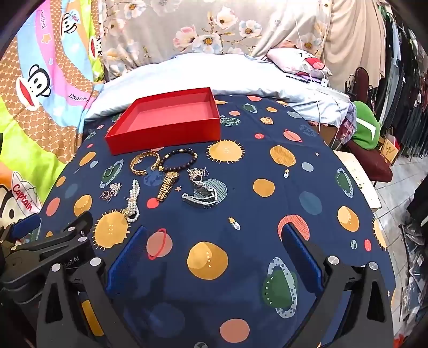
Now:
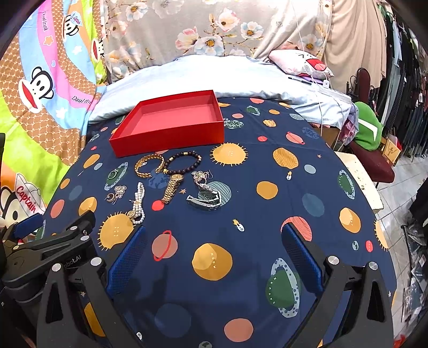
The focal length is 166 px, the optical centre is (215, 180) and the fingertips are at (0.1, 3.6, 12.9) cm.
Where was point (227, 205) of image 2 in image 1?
[223, 203]
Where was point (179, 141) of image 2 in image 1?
[175, 138]
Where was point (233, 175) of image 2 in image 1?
[229, 173]
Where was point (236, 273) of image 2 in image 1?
[233, 272]
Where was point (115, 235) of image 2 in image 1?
[109, 233]
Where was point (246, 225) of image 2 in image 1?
[242, 224]
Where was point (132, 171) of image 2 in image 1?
[127, 168]
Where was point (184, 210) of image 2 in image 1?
[179, 208]
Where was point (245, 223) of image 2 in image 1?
[242, 222]
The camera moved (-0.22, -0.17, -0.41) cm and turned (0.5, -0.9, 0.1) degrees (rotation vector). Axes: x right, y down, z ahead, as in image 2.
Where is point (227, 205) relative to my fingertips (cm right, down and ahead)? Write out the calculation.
Same point in image 1: (223, 203)
Lens distortion: small
Without the rotation = (223, 203) rotated by (-0.5, 0.9, -0.1) degrees = (226, 204)
Parallax in x = 226 - 227 = -1 px, too small to triangulate
Depth ~ 23.3 cm
Right of the camera = (x - centre x) * depth / focal length = (227 - 215) * 23.3 / 166 = 1.7 cm
Down from the camera = (y - centre y) * depth / focal length = (205 - 180) * 23.3 / 166 = 3.5 cm
From the fingertips = (right, down, depth) - fingertips = (1.7, 3.5, 23.3) - (0.1, 3.6, 12.9) = (1.6, -0.1, 10.4) cm
Is that point where the fingertips would close? no
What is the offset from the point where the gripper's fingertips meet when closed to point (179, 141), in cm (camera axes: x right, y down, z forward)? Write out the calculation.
Same point in image 1: (175, 138)
Lens distortion: small
Without the rotation = (175, 138) rotated by (-0.5, 0.9, -0.1) degrees = (178, 140)
Parallax in x = 178 - 179 = -1 px, too small to triangulate
Depth ~ 31.6 cm
Right of the camera ~ -7.0 cm
Down from the camera ~ -7.6 cm
From the fingertips = (right, down, depth) - fingertips = (-7.0, -7.6, 31.6) - (0.1, 3.6, 12.9) = (-7.1, -11.2, 18.7) cm
Is that point where the fingertips would close? no
